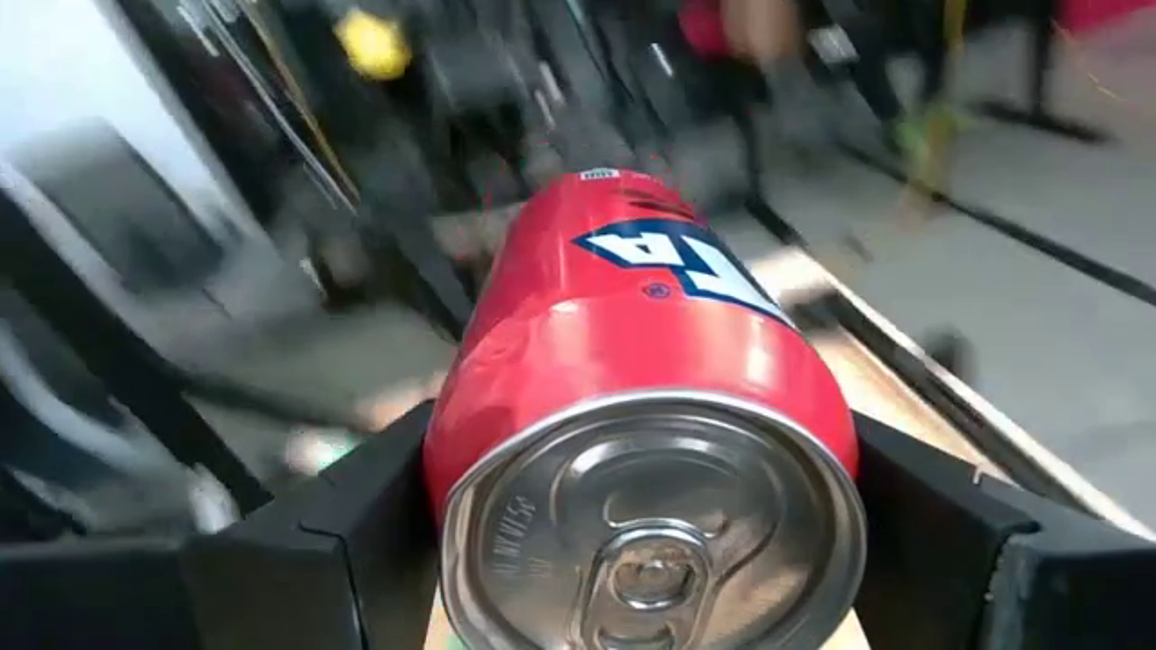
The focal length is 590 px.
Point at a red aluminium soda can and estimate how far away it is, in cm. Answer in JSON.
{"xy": [640, 439], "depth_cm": 7.3}
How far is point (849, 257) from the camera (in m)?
2.410
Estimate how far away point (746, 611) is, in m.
0.085
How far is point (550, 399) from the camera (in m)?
0.072
